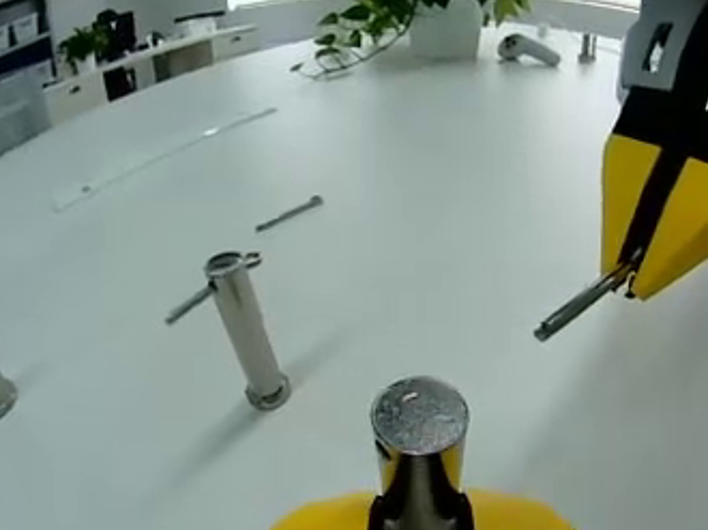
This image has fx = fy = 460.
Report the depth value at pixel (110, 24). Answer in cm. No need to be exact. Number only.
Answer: 268
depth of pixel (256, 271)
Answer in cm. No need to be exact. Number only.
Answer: 25
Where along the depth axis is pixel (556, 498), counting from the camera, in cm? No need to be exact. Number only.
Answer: 12
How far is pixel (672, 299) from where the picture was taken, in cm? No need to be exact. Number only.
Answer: 19
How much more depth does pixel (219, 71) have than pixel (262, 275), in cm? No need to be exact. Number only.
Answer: 69
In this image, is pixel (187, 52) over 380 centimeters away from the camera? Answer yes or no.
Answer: No
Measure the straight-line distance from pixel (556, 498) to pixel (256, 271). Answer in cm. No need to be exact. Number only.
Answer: 19
